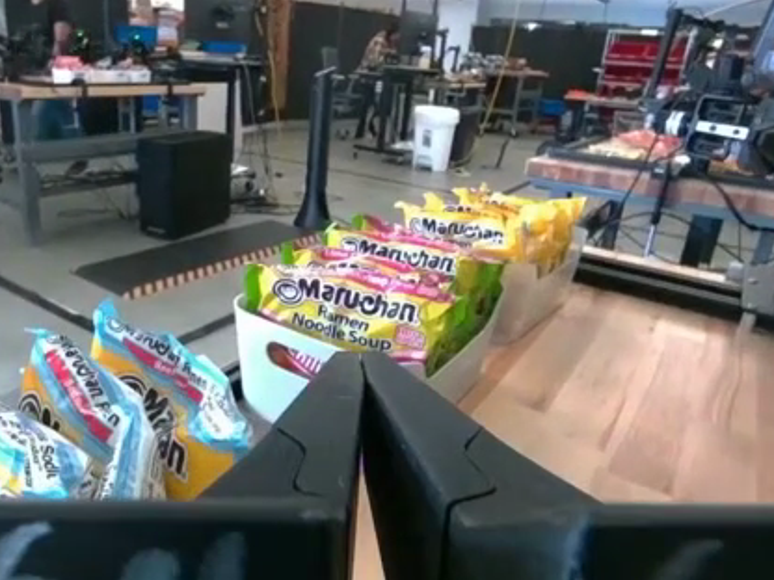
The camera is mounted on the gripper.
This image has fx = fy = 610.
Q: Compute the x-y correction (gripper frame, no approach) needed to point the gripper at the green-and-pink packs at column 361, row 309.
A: Right by 0.020 m / down by 0.091 m.
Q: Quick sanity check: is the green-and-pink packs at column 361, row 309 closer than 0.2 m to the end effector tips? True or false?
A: False.
